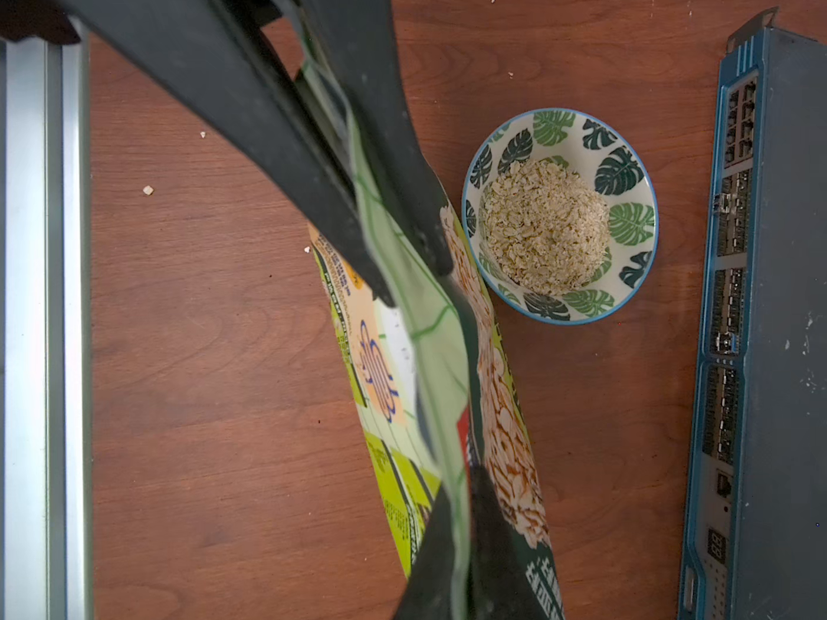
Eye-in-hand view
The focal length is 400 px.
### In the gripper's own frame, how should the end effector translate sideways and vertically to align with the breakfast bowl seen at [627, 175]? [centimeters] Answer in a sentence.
You'd move 10.0 cm to the right and 2.2 cm up.

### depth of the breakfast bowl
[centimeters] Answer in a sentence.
I'd say 25.6 cm.

